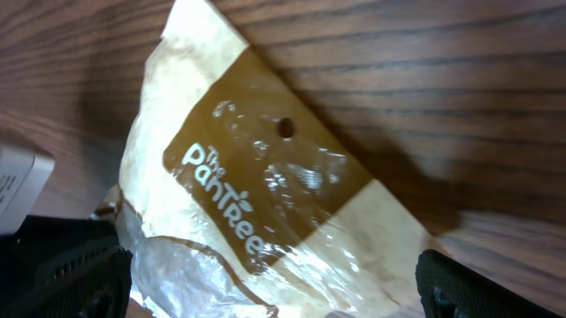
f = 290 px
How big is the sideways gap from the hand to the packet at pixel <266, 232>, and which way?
Should be 0.2 inches left.

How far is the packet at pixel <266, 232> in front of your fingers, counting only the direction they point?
About 1.0 inches, forward only.

